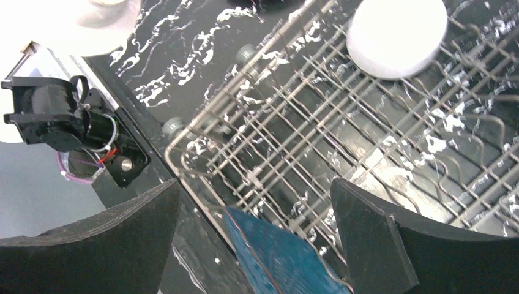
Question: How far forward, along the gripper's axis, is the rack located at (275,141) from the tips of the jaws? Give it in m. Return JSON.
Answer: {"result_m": 0.161}

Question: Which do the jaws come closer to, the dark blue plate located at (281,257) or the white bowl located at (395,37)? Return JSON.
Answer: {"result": "dark blue plate"}

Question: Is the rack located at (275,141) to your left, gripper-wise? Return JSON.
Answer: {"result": false}

